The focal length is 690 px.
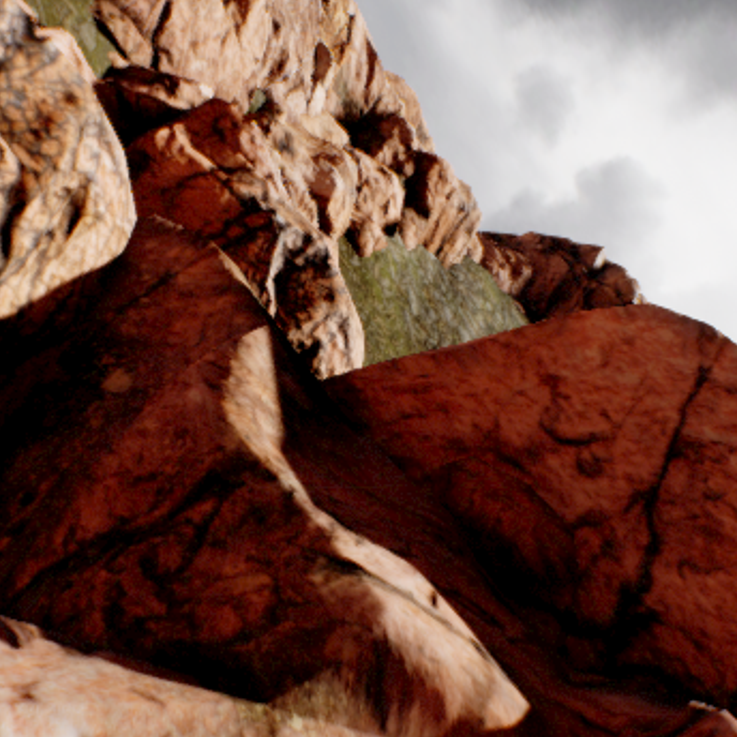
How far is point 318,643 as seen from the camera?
8.84 meters

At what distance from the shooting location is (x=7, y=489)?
1373 cm

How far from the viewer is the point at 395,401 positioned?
21.1 metres

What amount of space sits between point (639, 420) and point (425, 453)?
6172 mm

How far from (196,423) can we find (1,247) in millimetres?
5737

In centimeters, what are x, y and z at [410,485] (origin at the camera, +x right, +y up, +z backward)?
(97, -284, -1667)

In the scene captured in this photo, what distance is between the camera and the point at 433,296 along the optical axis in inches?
2023

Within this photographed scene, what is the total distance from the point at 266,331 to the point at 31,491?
631 cm

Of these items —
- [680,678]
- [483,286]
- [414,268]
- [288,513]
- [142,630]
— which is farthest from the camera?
[483,286]

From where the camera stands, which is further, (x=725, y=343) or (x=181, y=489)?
(x=725, y=343)

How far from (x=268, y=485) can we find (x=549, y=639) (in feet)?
30.9

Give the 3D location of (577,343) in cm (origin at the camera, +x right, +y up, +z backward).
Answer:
(645, 75, -2180)

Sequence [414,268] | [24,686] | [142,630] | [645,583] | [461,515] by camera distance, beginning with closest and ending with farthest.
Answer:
[24,686] < [142,630] < [645,583] < [461,515] < [414,268]

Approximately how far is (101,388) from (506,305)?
53.0m

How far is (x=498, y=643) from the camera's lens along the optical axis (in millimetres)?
11687

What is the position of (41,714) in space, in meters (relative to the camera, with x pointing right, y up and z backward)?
(-3.03, -3.20, -6.13)

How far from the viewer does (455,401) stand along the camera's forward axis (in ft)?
68.9

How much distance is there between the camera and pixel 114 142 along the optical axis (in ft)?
54.9

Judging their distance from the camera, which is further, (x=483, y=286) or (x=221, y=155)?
(x=483, y=286)

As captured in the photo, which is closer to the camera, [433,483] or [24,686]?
[24,686]

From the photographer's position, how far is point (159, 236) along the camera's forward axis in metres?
19.7

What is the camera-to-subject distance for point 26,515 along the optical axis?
12864 millimetres

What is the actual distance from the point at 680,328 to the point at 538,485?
280 inches
